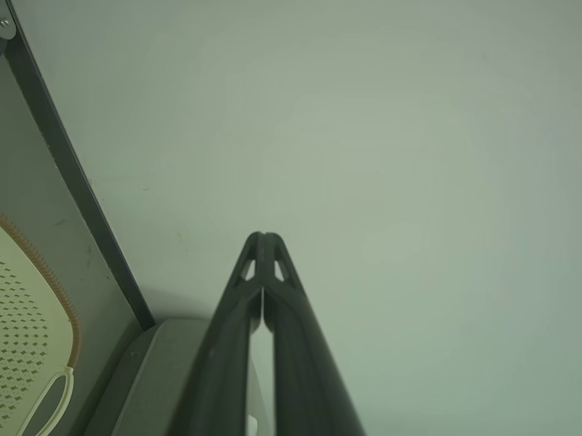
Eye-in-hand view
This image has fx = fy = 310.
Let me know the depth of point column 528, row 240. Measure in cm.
65.6 centimeters
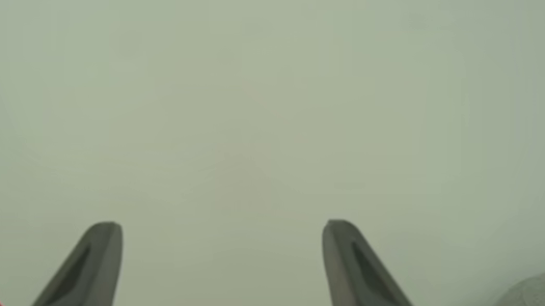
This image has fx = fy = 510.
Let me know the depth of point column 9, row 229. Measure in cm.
62.6 centimeters
